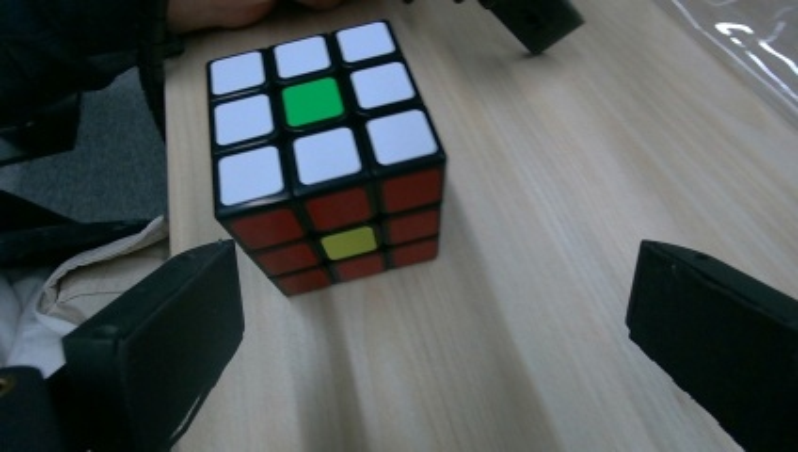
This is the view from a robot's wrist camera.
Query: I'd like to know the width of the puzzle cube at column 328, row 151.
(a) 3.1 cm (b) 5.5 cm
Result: b
